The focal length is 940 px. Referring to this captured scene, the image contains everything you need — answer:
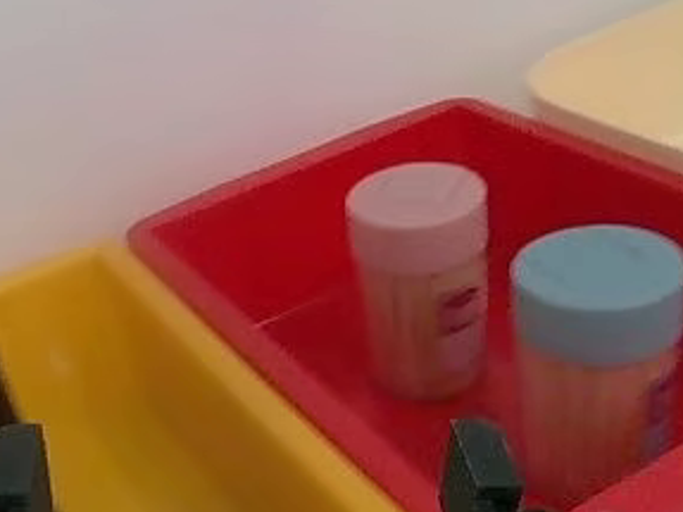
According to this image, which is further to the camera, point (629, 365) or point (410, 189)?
point (410, 189)

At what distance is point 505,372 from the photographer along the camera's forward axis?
37.3 centimetres

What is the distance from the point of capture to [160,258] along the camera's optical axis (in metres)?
0.353

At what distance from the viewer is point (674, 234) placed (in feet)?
1.159

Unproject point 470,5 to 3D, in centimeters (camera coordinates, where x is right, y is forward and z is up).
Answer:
(6.5, 51.0, 12.8)

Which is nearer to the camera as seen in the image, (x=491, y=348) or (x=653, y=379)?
(x=653, y=379)

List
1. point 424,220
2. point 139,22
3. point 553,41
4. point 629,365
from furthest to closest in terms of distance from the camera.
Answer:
point 553,41
point 139,22
point 424,220
point 629,365

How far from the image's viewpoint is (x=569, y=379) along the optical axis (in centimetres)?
27.9

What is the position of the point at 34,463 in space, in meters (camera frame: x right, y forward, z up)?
(-0.054, 0.158, -0.036)

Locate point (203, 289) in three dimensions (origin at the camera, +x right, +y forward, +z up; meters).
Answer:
(-0.049, 0.327, -0.012)

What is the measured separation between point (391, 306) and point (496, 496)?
0.181 metres

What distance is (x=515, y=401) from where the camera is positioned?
35.8 centimetres

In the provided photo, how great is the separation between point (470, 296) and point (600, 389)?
76mm

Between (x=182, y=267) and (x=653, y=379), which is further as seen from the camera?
(x=182, y=267)

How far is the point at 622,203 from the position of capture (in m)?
0.371

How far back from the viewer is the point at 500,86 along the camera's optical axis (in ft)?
1.773

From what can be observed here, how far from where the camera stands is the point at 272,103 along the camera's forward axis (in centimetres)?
46.4

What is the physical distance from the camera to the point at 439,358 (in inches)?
13.75

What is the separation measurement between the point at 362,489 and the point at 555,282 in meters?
0.089

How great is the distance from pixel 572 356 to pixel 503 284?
0.479 feet

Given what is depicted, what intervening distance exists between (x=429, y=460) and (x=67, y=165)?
0.207m

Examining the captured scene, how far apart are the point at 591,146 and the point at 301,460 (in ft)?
0.685

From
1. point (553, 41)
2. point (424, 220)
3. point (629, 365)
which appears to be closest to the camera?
point (629, 365)
